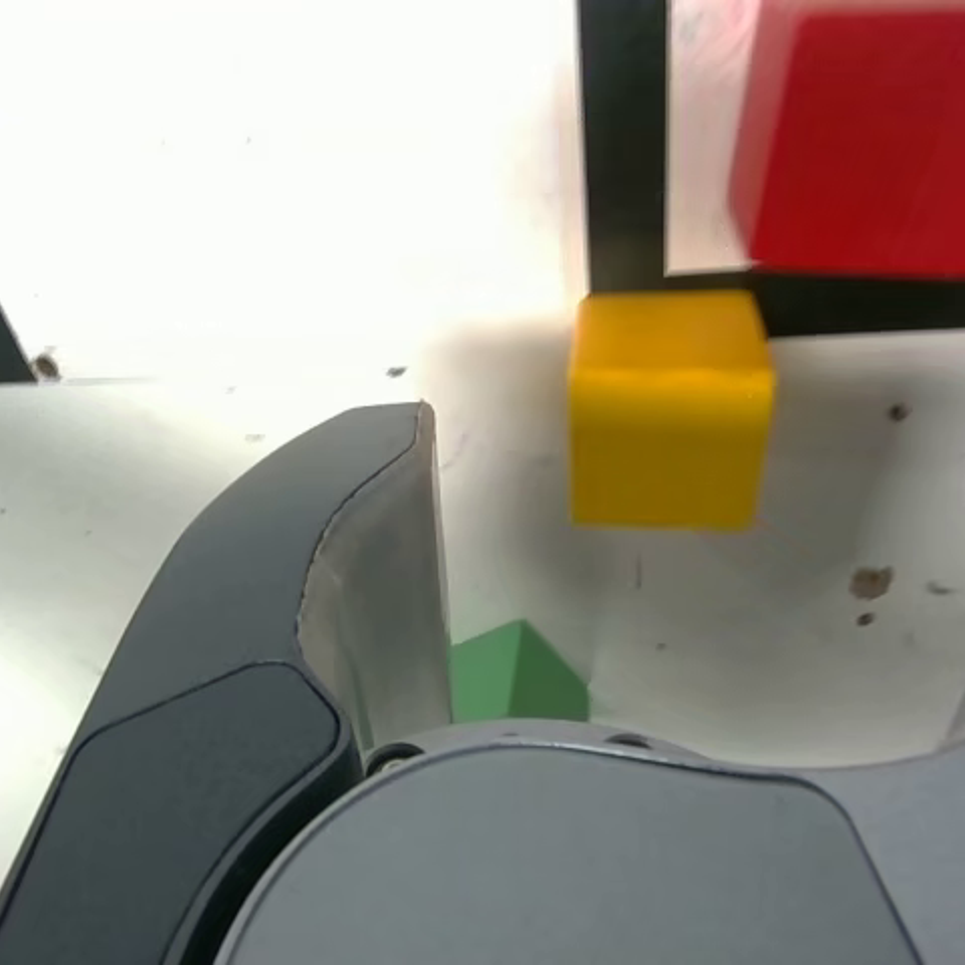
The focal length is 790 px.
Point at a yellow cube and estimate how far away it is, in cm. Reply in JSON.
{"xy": [672, 401], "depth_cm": 15.4}
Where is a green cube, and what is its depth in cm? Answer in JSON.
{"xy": [515, 674], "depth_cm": 24.2}
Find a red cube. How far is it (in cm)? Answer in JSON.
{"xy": [881, 141], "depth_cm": 12.4}
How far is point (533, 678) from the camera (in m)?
0.247
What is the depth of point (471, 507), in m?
0.236
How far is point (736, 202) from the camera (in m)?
0.156
